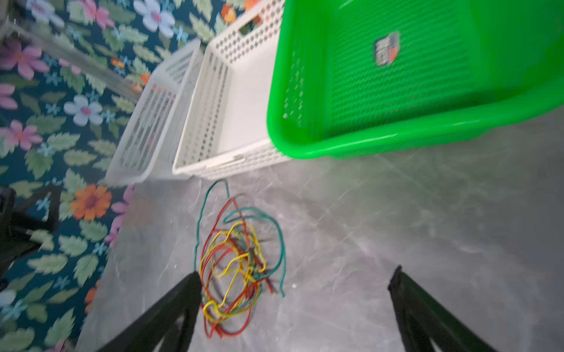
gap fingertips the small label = 14.2 in
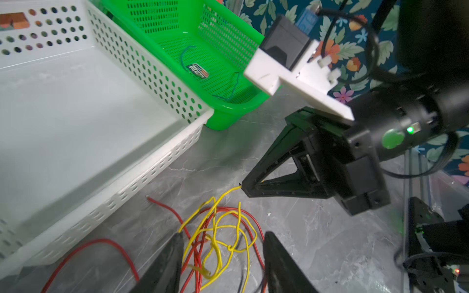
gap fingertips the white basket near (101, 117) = 11.6 in
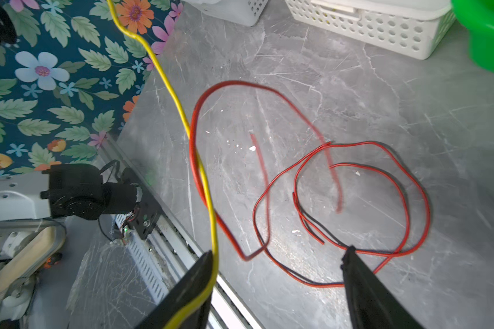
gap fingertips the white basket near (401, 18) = 10.0 in
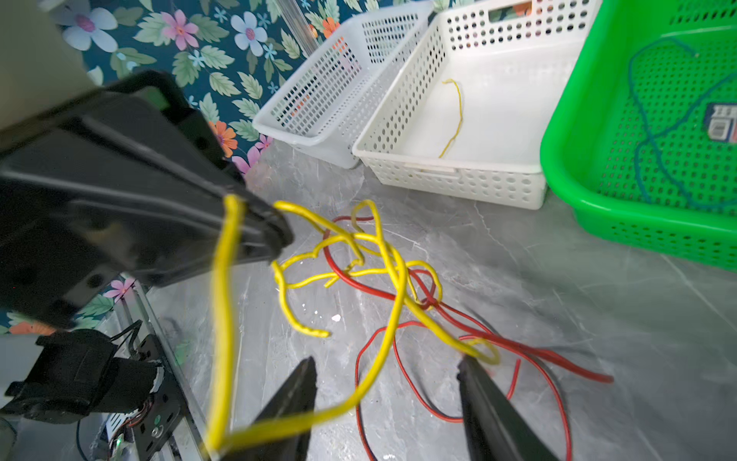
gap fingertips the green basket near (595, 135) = 12.7 in
